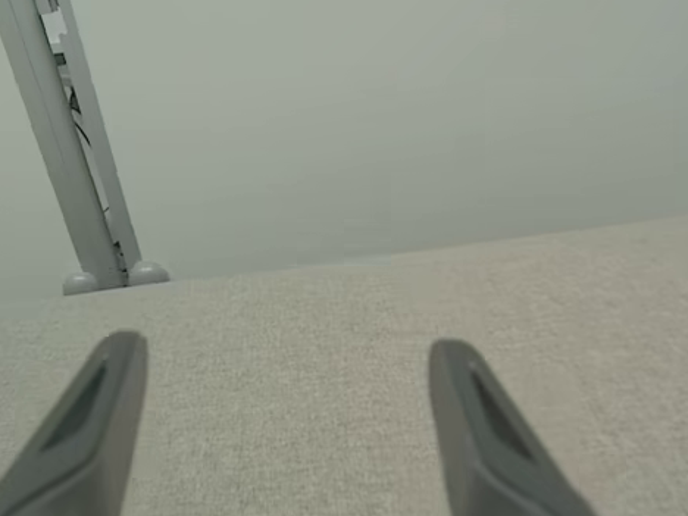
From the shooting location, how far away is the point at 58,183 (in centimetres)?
66.9

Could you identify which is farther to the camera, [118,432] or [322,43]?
[322,43]

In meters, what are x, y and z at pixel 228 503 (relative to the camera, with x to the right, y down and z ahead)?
(-0.041, 0.087, 0.247)

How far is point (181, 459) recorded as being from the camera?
0.269 m

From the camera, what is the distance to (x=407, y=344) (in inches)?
12.92

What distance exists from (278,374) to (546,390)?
0.112 m

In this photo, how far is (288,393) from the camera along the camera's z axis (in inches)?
11.88

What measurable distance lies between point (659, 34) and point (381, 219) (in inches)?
11.07

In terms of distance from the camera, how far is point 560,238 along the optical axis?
0.431 metres

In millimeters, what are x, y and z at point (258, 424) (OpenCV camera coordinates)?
(-35, 67, 285)

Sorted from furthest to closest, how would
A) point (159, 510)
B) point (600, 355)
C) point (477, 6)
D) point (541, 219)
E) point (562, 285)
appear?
point (541, 219)
point (477, 6)
point (562, 285)
point (600, 355)
point (159, 510)

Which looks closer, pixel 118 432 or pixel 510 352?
pixel 118 432

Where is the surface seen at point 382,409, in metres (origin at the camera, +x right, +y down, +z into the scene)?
(0.015, 0.060, 0.285)

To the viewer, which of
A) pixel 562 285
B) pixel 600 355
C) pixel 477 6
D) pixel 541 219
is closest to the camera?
pixel 600 355

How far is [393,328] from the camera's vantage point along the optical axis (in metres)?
0.342

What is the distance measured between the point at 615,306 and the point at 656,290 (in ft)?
0.085

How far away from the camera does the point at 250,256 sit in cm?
71.8

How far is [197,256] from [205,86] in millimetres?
170

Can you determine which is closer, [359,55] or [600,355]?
[600,355]

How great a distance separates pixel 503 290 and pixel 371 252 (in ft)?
1.159

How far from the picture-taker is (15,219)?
26.74 inches

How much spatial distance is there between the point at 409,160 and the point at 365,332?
0.362 meters

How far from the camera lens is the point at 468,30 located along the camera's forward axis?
62.8cm
